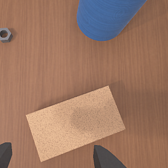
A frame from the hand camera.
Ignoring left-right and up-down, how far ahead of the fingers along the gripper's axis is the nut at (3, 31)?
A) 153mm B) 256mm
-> A) 153mm
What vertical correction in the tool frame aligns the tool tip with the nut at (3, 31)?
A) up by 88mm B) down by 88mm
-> A) up by 88mm
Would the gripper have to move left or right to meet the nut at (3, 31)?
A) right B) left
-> B) left
